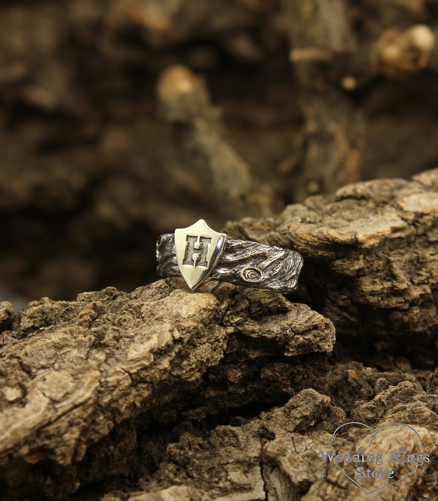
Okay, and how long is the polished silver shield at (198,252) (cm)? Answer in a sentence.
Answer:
In the real world, the longest dimension of the polished silver shield at (198,252) is about 1.0 cm.
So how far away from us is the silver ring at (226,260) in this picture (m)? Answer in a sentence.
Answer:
The silver ring at (226,260) lies at roughly 0.115 m from the camera.
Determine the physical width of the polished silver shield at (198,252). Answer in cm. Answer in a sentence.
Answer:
The real width of the polished silver shield at (198,252) is roughly 0.7 cm.
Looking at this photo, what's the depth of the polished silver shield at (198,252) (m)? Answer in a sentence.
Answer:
In camera coordinates, the polished silver shield at (198,252) has a depth of 0.115 m.
